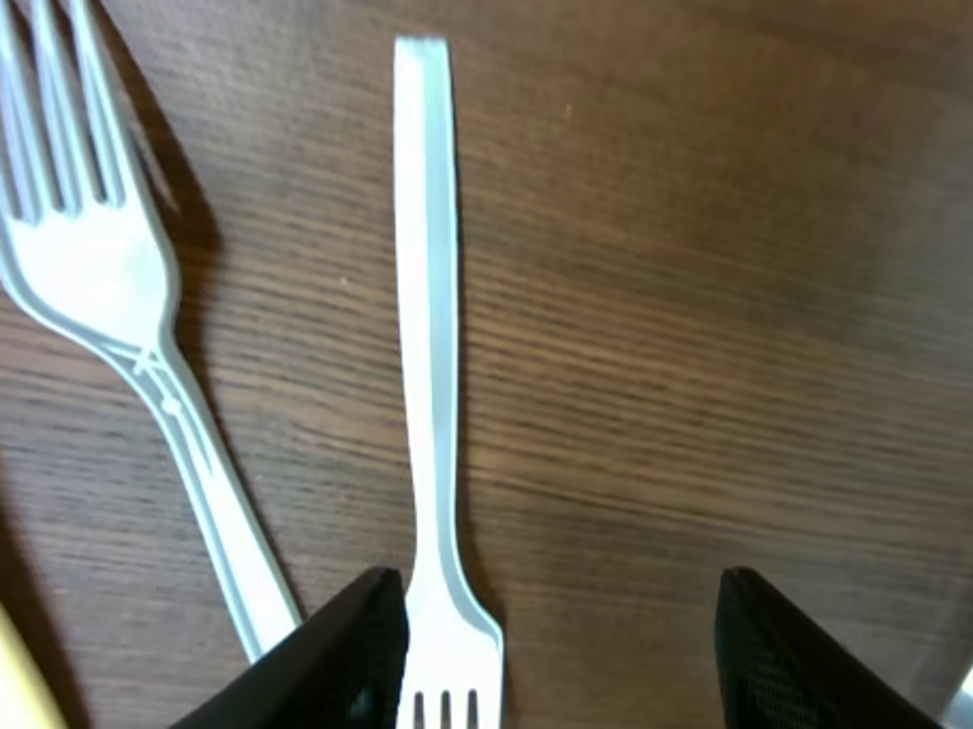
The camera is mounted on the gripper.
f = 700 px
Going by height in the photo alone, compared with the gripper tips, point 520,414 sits higher.
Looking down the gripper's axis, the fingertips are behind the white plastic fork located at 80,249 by 0.044 m.
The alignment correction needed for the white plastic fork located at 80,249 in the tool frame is 0.084 m to the left and 0.036 m up.
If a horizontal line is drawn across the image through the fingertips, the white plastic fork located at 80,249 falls above it.
